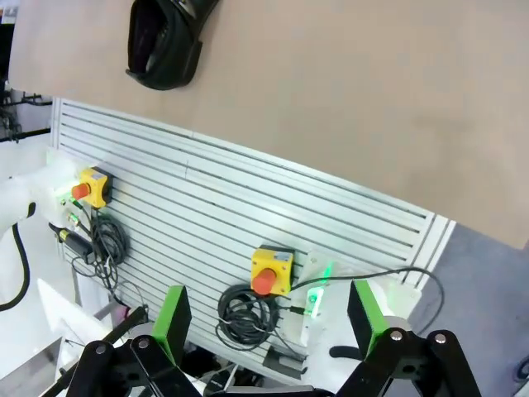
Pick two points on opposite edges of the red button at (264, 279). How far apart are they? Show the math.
Actual size ~ 5.1 cm
Endpoints: (257, 293), (270, 269)
Apparent size = sqrt((270 - 257)**2 + (293 - 269)**2) = 27 px
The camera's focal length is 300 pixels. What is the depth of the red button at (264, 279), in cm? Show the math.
Distance from the camera = focal length * actual size / apparent size = 300 * 5.1 / 27 = 56.7 cm
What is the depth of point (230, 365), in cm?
77.2
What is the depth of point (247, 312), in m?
0.65
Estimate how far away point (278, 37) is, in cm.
34.5
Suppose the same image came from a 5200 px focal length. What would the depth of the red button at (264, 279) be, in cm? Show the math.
Distance from the camera = focal length * actual size / apparent size = 5200 * 5.1 / 27 = 982.2 cm
